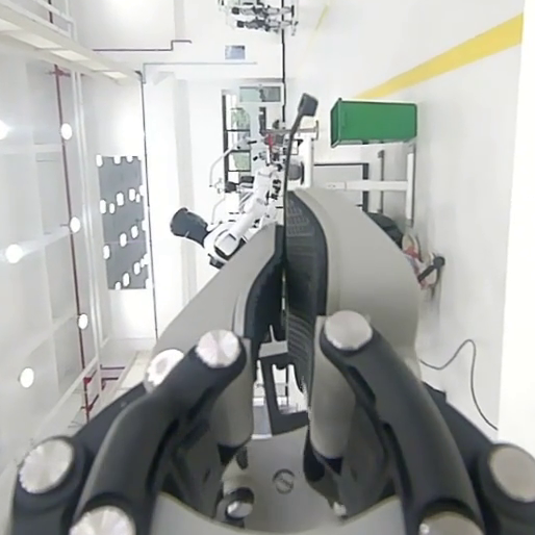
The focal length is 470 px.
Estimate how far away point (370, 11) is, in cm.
354.8
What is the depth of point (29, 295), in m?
5.940
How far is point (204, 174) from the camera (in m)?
7.116
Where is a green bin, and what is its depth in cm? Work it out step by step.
Location: (354, 123)
Opposite edges: (331, 122), (416, 122)
Span in pixels = 416 - 331 = 85 px
Actual span ~ 48.0 cm
Depth = focal length * actual span / span in pixels = 470 * 48.0 / 85 = 265.4 cm
